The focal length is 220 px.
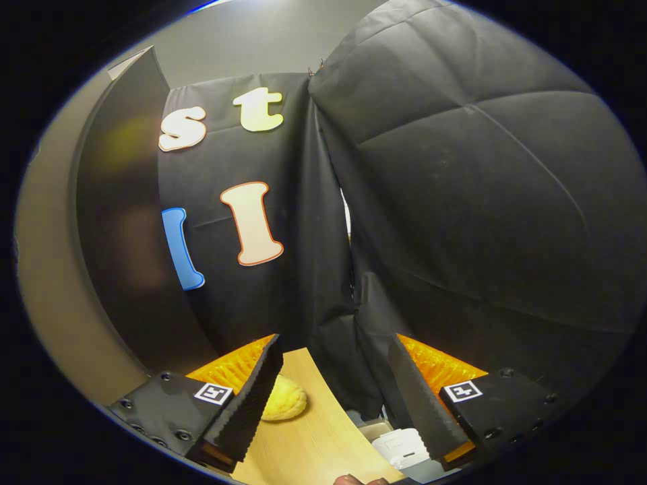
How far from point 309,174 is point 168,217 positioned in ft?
1.679

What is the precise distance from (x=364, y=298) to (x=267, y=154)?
675mm

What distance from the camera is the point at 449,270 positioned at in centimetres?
35.6

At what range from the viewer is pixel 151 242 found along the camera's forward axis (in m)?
0.363

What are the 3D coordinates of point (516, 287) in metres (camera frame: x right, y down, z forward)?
(0.286, 0.075, 0.219)

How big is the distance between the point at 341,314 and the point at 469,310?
517mm

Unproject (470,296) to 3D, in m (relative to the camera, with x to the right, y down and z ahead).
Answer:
(0.265, 0.109, 0.314)

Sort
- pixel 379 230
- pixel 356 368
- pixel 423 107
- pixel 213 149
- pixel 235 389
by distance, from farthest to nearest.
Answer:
pixel 356 368 > pixel 213 149 > pixel 379 230 > pixel 423 107 > pixel 235 389

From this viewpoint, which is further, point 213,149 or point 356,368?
point 356,368

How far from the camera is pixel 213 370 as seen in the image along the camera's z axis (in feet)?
0.278

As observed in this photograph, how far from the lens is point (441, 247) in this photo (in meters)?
0.363

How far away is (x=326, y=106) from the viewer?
0.606m

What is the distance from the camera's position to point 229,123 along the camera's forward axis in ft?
2.088

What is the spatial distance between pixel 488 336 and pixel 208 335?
0.812 metres

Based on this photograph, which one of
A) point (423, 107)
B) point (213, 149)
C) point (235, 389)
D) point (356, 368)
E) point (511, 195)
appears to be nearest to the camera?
point (235, 389)

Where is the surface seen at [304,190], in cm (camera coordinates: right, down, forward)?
(-6.8, -21.0, 75.5)

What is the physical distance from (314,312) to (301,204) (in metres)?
0.460

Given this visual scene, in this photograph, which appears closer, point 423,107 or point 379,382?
point 423,107

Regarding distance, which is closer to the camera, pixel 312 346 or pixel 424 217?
pixel 424 217

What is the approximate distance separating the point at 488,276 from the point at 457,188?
172 mm

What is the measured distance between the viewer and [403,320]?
1.940ft

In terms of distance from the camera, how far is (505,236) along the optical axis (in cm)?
22.9

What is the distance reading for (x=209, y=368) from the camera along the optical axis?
0.085m
